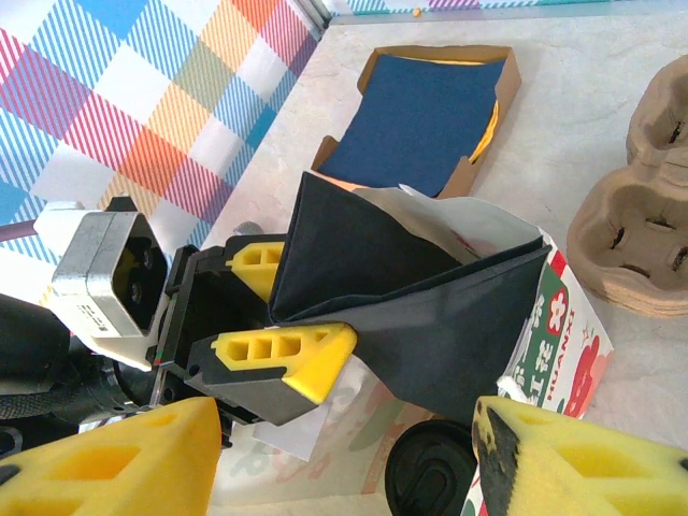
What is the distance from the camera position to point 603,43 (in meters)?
0.49

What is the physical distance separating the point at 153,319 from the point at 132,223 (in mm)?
48

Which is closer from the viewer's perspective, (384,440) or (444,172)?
(384,440)

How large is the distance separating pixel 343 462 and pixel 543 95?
1.529 ft

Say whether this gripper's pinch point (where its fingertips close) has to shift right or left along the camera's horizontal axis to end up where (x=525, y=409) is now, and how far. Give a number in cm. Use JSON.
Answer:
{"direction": "right", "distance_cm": 3.5}

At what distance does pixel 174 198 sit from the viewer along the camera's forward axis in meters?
0.76

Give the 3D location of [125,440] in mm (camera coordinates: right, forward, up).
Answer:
(-36, 71, -31)

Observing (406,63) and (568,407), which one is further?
(406,63)

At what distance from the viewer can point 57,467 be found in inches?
2.52

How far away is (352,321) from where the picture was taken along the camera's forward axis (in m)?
0.19

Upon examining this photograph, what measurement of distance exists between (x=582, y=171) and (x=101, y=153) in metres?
0.67

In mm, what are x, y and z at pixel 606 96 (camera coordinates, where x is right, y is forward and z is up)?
(296, 462, 180)

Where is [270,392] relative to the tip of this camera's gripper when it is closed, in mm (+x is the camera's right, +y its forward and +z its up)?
(-32, 96, -25)

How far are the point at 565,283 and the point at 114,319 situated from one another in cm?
21.5

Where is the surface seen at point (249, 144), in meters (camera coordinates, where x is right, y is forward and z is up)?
(-0.178, 0.843, 0.229)

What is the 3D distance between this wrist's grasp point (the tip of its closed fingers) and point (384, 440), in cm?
28.7

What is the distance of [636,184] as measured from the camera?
0.34 meters

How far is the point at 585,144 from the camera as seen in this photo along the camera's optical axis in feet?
1.50

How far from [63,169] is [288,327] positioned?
603mm

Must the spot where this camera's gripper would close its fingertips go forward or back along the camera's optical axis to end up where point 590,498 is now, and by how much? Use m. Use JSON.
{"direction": "back", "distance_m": 0.038}

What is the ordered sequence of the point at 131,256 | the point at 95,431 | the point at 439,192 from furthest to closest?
the point at 439,192 > the point at 131,256 > the point at 95,431

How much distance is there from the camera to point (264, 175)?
73.2 cm

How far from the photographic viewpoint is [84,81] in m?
0.61

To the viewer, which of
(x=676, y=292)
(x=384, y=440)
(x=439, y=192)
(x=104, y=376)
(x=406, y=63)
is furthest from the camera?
(x=406, y=63)

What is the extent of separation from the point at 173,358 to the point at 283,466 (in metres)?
0.11

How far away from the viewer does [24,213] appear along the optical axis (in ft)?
1.99

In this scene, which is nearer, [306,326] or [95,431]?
[95,431]
